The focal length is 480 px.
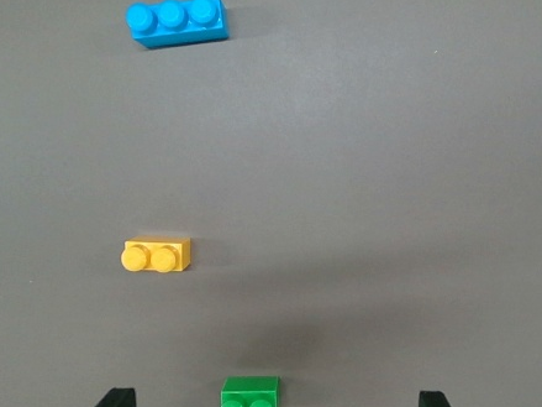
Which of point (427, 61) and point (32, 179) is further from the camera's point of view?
point (32, 179)

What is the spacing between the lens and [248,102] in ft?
1.76

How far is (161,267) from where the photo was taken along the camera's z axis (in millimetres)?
517

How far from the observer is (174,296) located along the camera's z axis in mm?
569

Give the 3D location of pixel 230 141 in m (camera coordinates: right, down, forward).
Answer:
(-0.045, -0.069, 0.544)

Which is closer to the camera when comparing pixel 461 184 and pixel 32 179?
pixel 461 184

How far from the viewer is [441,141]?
0.53m

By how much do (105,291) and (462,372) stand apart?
436mm

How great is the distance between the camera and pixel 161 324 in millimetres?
574

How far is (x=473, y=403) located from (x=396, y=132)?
0.34 m

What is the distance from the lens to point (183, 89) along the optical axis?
1.777 ft

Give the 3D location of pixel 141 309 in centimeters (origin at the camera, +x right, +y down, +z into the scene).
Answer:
(-15.2, 12.6, 57.4)

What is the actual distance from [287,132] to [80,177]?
240 mm

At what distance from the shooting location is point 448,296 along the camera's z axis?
0.54 m

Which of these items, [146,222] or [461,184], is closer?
[461,184]

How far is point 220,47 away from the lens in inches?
21.00

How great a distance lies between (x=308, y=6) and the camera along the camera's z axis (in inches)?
20.51

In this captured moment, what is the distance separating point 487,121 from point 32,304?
56.7 centimetres

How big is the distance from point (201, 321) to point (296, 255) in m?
0.14

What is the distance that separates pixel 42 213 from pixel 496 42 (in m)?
0.55

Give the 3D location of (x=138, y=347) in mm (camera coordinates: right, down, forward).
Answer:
(-157, 172, 580)
